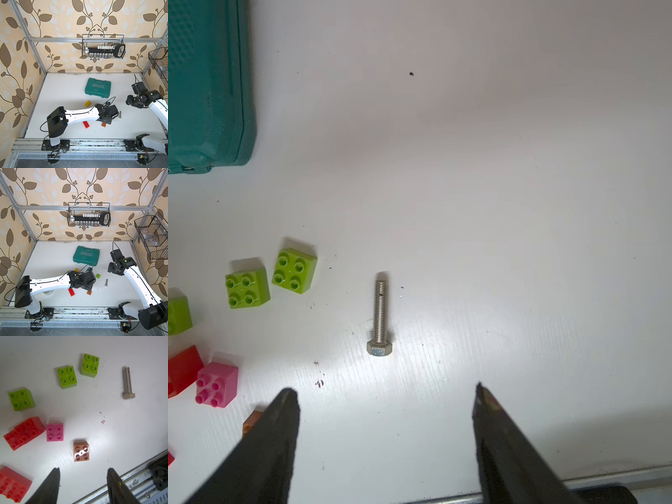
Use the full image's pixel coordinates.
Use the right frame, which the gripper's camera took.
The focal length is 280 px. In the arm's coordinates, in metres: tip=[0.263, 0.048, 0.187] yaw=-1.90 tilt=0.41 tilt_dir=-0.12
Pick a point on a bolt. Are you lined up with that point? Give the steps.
Bolt: pixel (379, 318)
Going straight down, the gripper lands at: (401, 291)
Offset right in the picture ~ -0.021 m
Offset up in the picture ~ -0.023 m
Picture right, in the arm's axes = (cos(yaw), sin(yaw)) = (cos(-1.90), sin(-1.90)) = (-0.323, -0.946)
Picture up, in the arm's axes = (-sin(yaw), cos(yaw)) = (0.946, -0.323)
Move = offset right * picture right + offset up * picture up = -0.021 * (-0.323, -0.946) + (-0.023) * (0.946, -0.323) = (-0.015, 0.027) m
Goal = tip + move = (0.263, 0.048) + (-0.015, 0.027) = (0.248, 0.075) m
Distance to move = sqrt((-0.015)**2 + 0.027**2) = 0.031 m
Lined up (within 0.02 m)? 0.031 >= 0.02, so no
